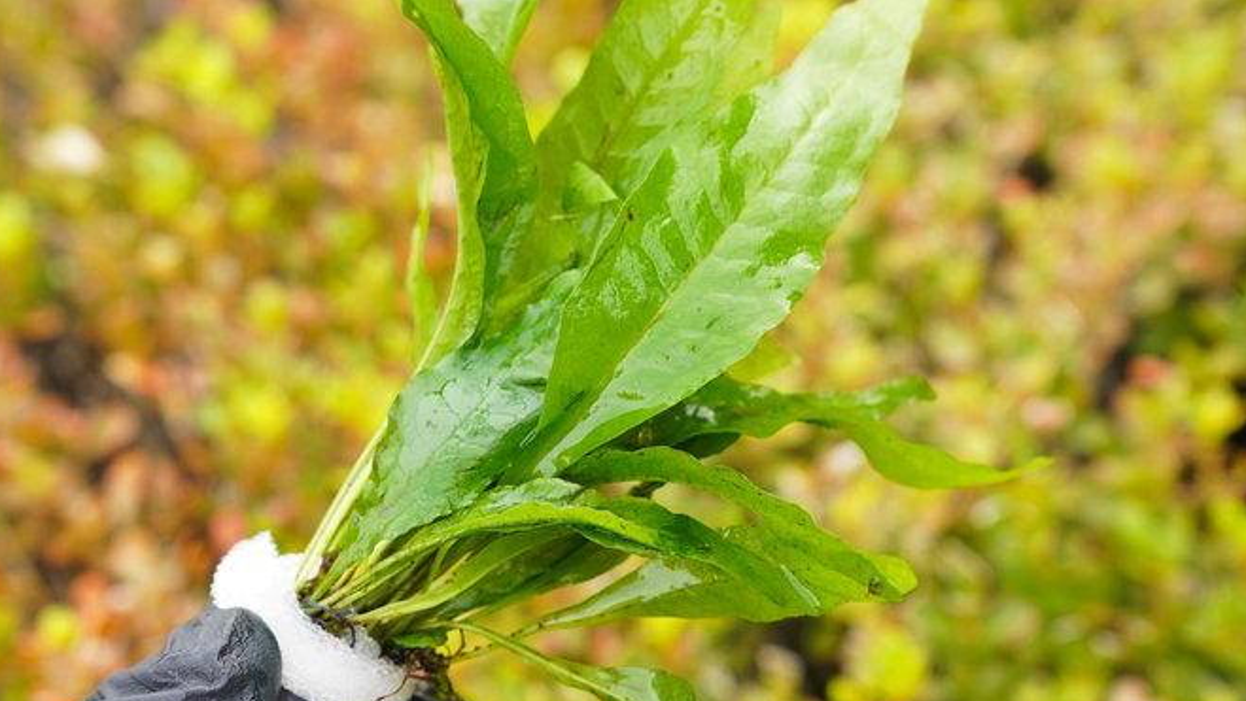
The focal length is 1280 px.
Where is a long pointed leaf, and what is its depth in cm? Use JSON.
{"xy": [732, 225], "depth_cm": 18.7}
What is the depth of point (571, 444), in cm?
19.5
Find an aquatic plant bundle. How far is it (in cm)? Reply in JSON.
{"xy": [624, 303], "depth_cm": 18.8}
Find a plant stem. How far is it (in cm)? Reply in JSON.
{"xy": [339, 509], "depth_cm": 21.7}
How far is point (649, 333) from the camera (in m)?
0.19
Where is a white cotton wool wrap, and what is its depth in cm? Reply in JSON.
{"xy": [305, 637], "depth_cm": 21.5}
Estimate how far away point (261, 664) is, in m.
0.21
